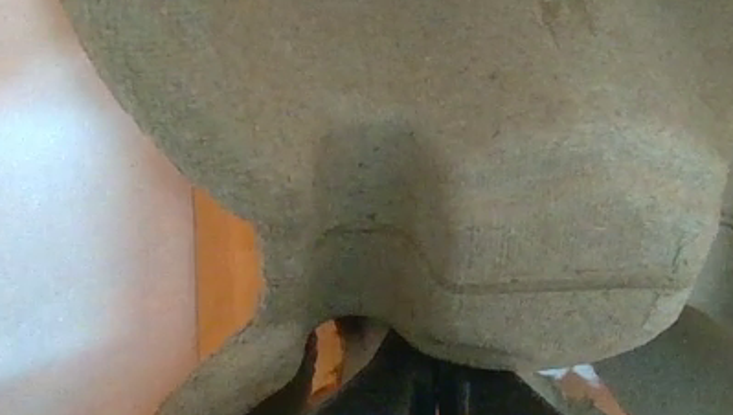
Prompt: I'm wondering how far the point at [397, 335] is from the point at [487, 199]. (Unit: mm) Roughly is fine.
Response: Straight line: 25 mm.

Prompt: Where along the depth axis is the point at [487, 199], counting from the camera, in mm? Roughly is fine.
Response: The camera is 99 mm from the point at [487, 199].

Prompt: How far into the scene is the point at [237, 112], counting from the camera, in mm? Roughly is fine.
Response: 96 mm or so.

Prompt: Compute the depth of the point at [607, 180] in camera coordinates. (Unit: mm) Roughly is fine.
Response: Looks like 99 mm.

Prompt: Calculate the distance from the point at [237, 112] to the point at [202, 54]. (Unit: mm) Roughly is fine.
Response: I'd say 8 mm.

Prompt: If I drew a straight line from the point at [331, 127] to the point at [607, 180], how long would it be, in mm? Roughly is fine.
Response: Around 36 mm.

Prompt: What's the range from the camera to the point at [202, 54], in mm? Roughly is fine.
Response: Estimated at 92 mm.

